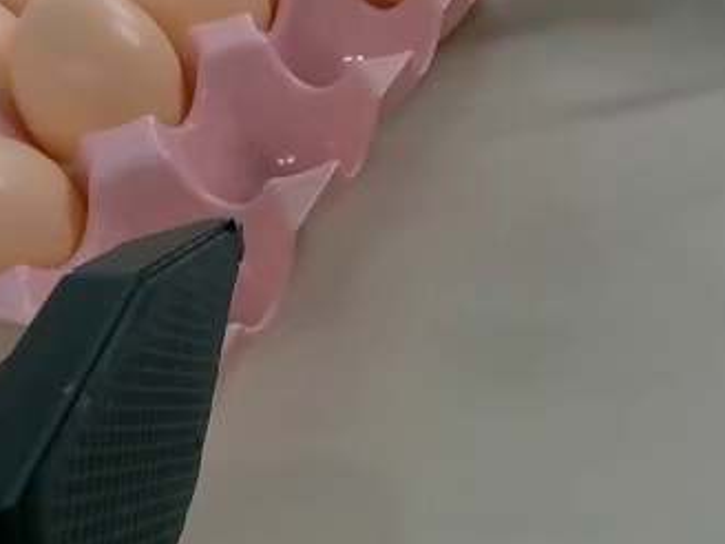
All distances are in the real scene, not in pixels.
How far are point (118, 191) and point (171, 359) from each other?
0.410ft

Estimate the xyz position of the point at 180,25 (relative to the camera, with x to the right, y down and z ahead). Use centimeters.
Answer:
(-4.7, -6.4, 22.6)

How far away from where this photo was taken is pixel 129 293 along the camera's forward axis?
7.7 centimetres

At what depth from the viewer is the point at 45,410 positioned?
0.217 ft

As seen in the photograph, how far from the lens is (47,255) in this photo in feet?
0.632

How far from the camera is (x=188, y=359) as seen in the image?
0.088m

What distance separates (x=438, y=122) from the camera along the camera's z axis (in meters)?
0.270

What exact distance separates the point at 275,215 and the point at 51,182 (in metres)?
0.048

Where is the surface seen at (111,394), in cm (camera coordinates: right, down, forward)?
(-1.9, 0.9, 7.1)

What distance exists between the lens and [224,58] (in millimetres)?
223

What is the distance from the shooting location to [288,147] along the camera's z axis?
0.784ft

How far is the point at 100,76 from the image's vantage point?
208 mm

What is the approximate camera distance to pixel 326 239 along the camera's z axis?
24.1 cm

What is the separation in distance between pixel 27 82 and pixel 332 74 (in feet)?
0.262

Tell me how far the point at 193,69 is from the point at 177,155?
3.4 cm

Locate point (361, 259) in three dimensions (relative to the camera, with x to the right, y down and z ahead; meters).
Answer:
(0.000, -0.003, 0.232)

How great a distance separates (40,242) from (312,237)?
0.074m
